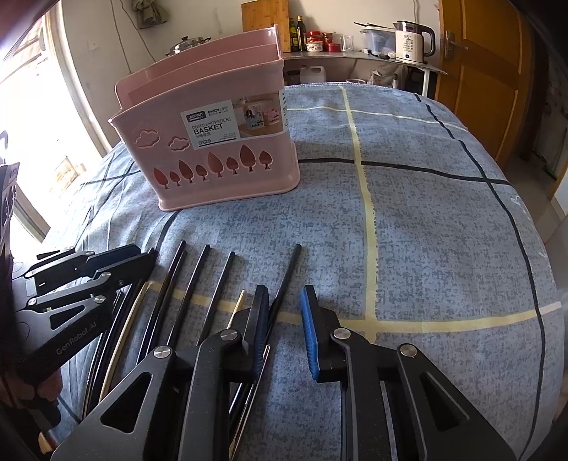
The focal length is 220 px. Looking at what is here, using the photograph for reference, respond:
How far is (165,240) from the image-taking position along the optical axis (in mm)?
167

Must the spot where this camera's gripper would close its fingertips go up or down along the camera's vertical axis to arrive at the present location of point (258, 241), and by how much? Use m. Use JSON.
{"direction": "up", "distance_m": 0.034}

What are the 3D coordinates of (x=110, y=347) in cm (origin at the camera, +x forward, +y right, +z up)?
(11.2, -13.1, -8.4)

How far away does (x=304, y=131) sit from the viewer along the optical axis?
0.800 ft

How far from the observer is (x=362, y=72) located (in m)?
1.039

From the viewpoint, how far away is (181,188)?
18.1cm

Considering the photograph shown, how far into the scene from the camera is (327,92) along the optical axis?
13.23 inches

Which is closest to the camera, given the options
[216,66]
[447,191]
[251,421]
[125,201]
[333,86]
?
[251,421]

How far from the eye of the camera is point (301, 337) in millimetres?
109

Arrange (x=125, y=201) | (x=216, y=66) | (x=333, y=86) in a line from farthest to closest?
1. (x=333, y=86)
2. (x=125, y=201)
3. (x=216, y=66)

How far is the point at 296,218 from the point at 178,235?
9.8 centimetres

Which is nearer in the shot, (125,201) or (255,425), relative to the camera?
(255,425)

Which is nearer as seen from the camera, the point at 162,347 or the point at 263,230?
the point at 162,347

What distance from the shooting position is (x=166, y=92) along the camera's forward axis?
4.20 inches

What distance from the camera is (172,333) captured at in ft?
0.386

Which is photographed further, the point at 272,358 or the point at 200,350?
the point at 272,358

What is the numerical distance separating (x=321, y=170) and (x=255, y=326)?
0.156 meters

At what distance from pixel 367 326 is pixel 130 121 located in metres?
0.213

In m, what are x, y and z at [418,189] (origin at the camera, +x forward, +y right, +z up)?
(0.162, 0.119, 0.043)

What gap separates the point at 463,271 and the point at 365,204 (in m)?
0.091

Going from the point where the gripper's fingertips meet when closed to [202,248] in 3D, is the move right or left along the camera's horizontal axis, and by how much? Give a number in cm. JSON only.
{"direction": "left", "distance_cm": 6.2}

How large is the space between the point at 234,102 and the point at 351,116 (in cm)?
21.2

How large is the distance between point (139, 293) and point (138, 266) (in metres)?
0.021

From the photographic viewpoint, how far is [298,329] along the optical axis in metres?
0.112

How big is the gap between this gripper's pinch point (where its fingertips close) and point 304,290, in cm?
2.0

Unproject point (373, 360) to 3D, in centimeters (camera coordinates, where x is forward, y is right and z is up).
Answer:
(6.1, 3.1, -4.1)

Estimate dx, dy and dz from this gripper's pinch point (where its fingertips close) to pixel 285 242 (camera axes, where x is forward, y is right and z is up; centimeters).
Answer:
(2.1, 0.1, 3.4)
